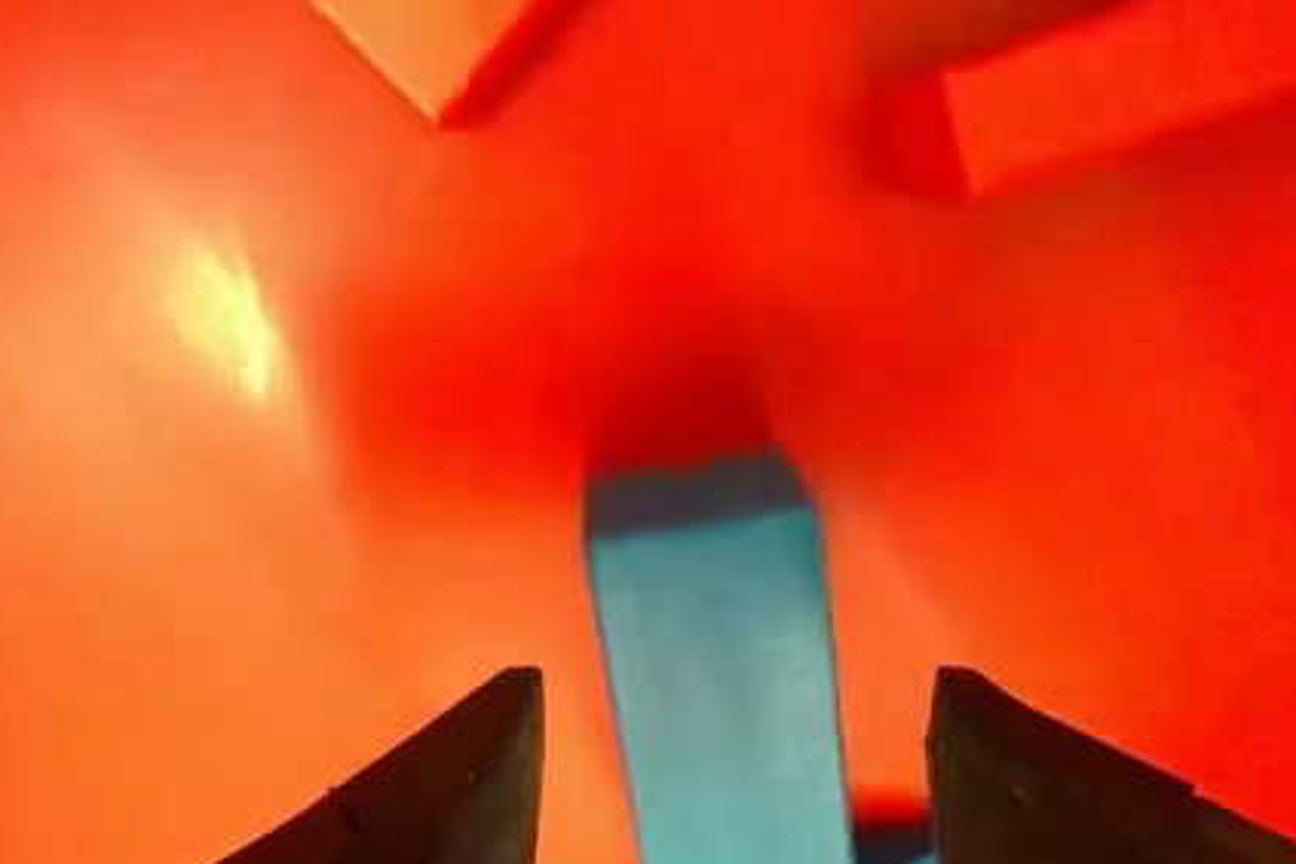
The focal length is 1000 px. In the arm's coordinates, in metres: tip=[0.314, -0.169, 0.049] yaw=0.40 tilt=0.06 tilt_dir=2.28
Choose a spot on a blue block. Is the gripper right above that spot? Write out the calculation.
Blue block: at (715, 681)
Spot straight below the gripper: (741, 641)
Error right in the picture ≈ -0.003 m
Error up in the picture ≈ -0.005 m
Picture right, in the arm's axes = (cos(yaw), sin(yaw)) = (cos(0.40), sin(0.40)) = (0.921, 0.389)
Picture up, in the arm's axes = (-sin(yaw), cos(yaw)) = (-0.389, 0.921)
Move = error right × picture right + error up × picture up = -0.003 × (0.921, 0.389) + (-0.005) × (-0.389, 0.921) = (-0.001, -0.006) m
Target = tip + move = (0.314, -0.169) + (-0.001, -0.006) = (0.313, -0.175) m
Length of the move = √((-0.001)² + (-0.006)²) = 0.006 m
Lined up (within 0.02 m)? 0.006 < 0.02, so yes
